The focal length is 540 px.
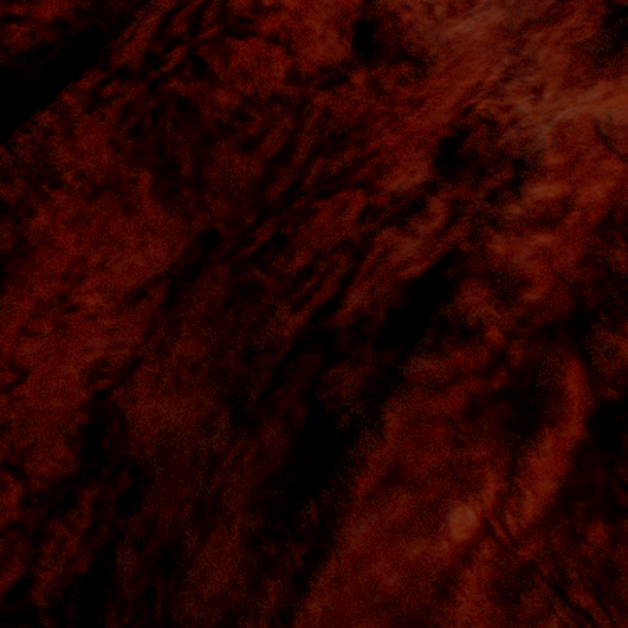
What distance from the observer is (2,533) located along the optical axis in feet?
5.69

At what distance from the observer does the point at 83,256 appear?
179cm

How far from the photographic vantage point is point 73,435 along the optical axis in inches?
69.5

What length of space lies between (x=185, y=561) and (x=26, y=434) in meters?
0.76

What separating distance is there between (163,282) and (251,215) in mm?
384

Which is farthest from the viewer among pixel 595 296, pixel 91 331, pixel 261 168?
pixel 261 168

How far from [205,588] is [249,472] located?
0.32 metres

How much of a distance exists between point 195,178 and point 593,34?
4.69ft

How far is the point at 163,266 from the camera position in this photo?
181cm

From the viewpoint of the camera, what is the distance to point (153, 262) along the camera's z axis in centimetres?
181

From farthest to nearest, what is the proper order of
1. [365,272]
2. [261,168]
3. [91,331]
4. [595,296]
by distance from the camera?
[261,168]
[91,331]
[365,272]
[595,296]

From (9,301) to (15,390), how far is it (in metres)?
0.31

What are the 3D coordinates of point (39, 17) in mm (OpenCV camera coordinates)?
(-1137, -1211, 2200)

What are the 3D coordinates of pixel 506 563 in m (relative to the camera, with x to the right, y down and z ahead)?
(0.40, 0.54, 1.16)

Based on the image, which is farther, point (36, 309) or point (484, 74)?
point (484, 74)

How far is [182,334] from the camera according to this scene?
70.8 inches

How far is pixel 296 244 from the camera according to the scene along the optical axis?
1.80 meters

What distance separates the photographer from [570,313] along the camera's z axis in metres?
1.48

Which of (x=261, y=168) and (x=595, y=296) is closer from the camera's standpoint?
(x=595, y=296)

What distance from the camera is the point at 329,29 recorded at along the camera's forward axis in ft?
6.90

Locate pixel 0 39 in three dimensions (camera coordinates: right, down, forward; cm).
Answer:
(-127, -110, 214)

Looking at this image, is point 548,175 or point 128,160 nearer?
point 548,175

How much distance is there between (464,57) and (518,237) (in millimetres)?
885
